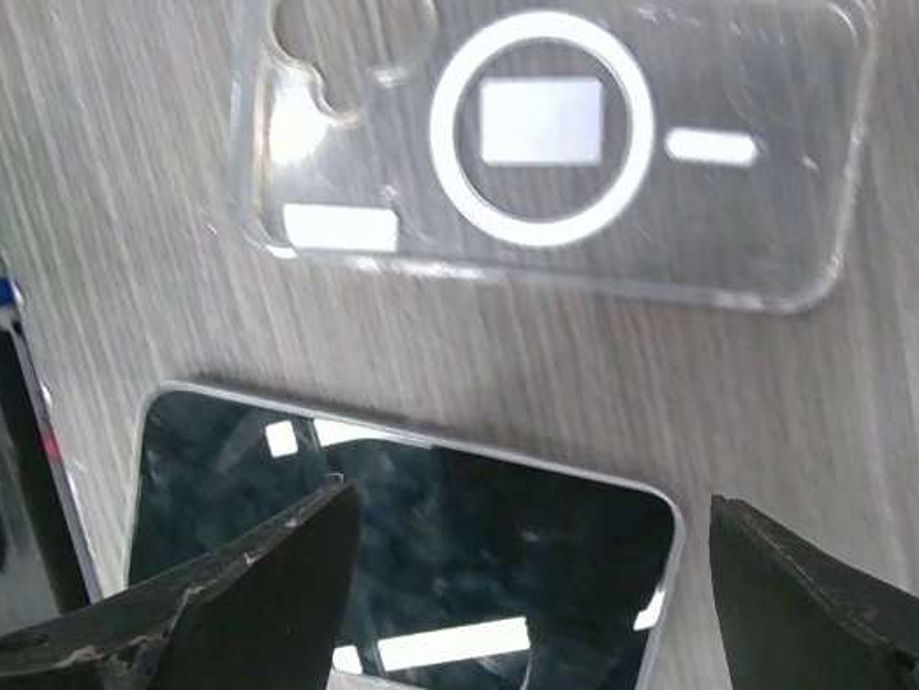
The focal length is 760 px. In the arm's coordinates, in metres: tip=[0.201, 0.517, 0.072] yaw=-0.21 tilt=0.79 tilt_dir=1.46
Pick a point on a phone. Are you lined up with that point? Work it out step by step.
Phone: pixel (516, 562)
Spot straight below the gripper: (552, 470)
Offset right in the image ≈ -0.010 m
Offset up in the image ≈ -0.025 m
Image right, in the arm's axes = (cos(yaw), sin(yaw)) = (cos(-0.21), sin(-0.21)) = (0.978, -0.208)
Image up, in the arm's axes = (-sin(yaw), cos(yaw)) = (0.208, 0.978)
Move = offset right * image right + offset up * image up = -0.010 * (0.978, -0.208) + (-0.025) * (0.208, 0.978) = (-0.015, -0.022) m
New position = tip + move = (0.201, 0.517) + (-0.015, -0.022) = (0.186, 0.495) m
Distance to move = sqrt((-0.015)^2 + (-0.022)^2) = 0.027 m
Lined up (within 0.02 m)? 0.027 >= 0.02, so no
